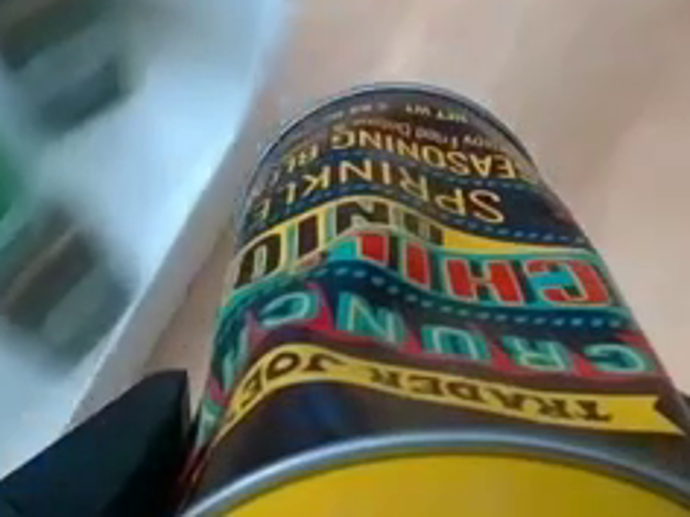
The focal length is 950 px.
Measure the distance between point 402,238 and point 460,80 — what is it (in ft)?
0.899

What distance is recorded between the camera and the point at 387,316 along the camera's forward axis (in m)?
0.083

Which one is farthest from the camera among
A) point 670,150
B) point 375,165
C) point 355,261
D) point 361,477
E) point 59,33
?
point 670,150

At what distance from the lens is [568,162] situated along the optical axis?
0.350m

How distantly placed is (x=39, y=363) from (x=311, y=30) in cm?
16.1

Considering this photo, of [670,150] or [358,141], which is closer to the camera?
[358,141]

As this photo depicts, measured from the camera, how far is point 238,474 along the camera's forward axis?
0.067 metres

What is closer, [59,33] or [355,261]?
[355,261]

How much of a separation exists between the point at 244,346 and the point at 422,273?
0.72 inches

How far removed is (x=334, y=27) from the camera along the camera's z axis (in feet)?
1.202

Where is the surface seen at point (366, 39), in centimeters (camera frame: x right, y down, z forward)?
(0.8, -8.4, 36.5)

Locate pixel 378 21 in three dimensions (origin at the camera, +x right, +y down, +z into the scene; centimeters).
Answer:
(1.2, -9.2, 36.7)

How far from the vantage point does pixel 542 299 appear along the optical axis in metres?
0.089

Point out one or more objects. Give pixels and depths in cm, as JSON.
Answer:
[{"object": "yellow-capped jar", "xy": [440, 451], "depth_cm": 6.5}]

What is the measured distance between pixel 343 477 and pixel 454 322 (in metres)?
0.023

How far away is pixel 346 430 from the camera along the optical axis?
0.068 meters

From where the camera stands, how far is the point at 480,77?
361 mm

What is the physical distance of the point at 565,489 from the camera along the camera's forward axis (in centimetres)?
6.2
